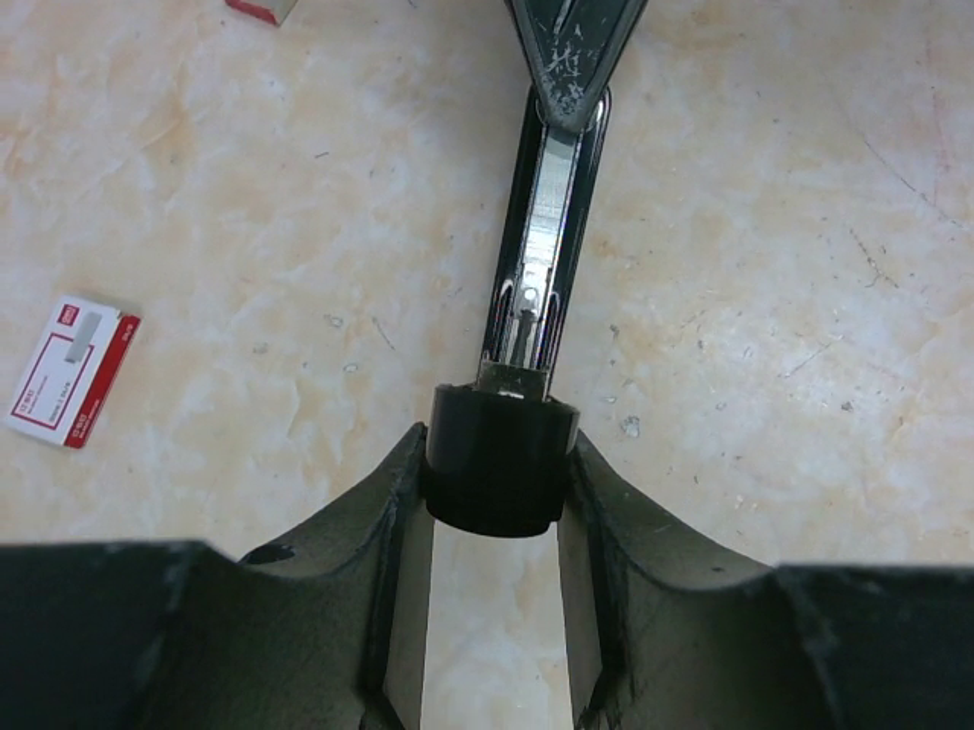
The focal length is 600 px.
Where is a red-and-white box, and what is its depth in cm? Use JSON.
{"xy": [66, 380], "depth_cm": 27.8}
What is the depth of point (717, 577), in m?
0.03
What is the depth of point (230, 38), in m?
0.33
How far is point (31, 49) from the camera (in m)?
0.34
